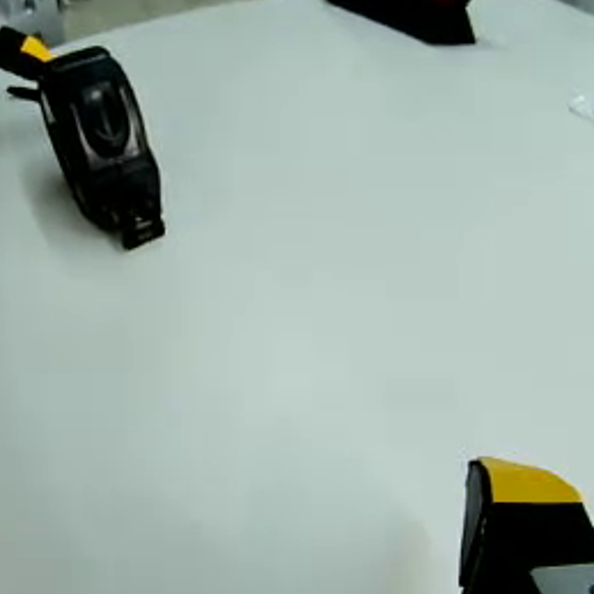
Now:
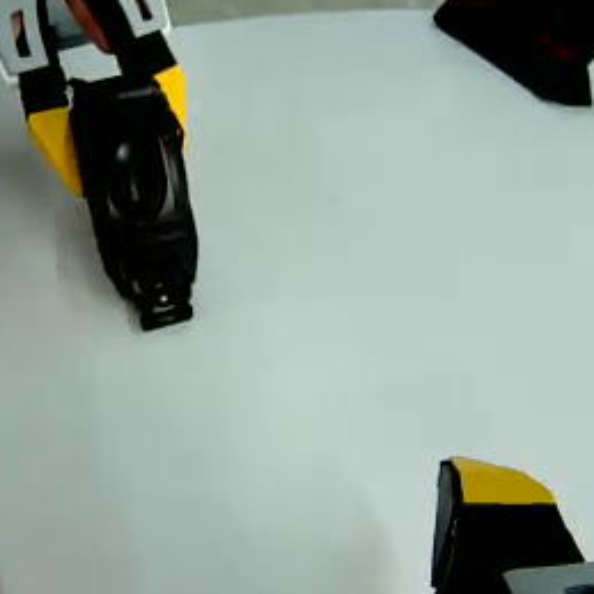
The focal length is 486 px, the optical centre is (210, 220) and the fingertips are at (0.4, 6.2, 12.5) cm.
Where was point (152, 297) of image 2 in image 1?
[129, 220]
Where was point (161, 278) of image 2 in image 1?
[134, 205]
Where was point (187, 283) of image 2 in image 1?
[156, 204]
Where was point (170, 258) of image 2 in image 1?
[139, 187]
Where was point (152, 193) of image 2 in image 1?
[119, 130]
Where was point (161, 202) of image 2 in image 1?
[126, 140]
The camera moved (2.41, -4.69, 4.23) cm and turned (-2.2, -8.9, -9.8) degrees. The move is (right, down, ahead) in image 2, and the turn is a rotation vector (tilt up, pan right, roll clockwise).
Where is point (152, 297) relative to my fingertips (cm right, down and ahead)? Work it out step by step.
In image 1: (129, 220)
Lens distortion: small
Without the rotation = (129, 220) rotated by (2.2, 8.9, 9.8) degrees = (208, 194)
Shift in y = 194 − 297 = -103 px
Pixels from centre = 194 − 220 = -26 px
Depth = (focal length × move down − pixels from centre × move ahead) / shift = (486 × (-4.69) − (-26) × 4.23) / (-103) = (-2279.34 − (-109.98)) / (-103) = -2169.36 / (-103) = 21.1 cm
Right of the camera = (x − centre x) × depth / focal length = (152 − 210) × 21.1 / 486 = -2.5 cm
Down from the camera = (y − centre y) × depth / focal length = (297 − 220) × 21.1 / 486 = 3.3 cm
Offset = (right, down, depth) − fingertips = (-2.5, 3.3, 21.1) − (0.4, 6.2, 12.5) = (-2.9, -2.9, 8.6) cm
Is that point where the fingertips would close? no
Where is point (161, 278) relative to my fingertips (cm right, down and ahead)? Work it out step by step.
In image 1: (134, 205)
Lens distortion: small
Without the rotation = (134, 205) rotated by (2.2, 8.9, 9.8) degrees = (215, 180)
Shift in y = 180 − 278 = -98 px
Pixels from centre = 180 − 220 = -40 px
Depth = (focal length × move down − pixels from centre × move ahead) / shift = (486 × (-4.69) − (-40) × 4.23) / (-98) = (-2279.34 − (-169.2)) / (-98) = -2110.14 / (-98) = 21.5 cm
Right of the camera = (x − centre x) × depth / focal length = (161 − 210) × 21.5 / 486 = -2.2 cm
Down from the camera = (y − centre y) × depth / focal length = (278 − 220) × 21.5 / 486 = 2.6 cm
Offset = (right, down, depth) − fingertips = (-2.2, 2.6, 21.5) − (0.4, 6.2, 12.5) = (-2.6, -3.6, 9.0) cm
Is that point where the fingertips would close? no
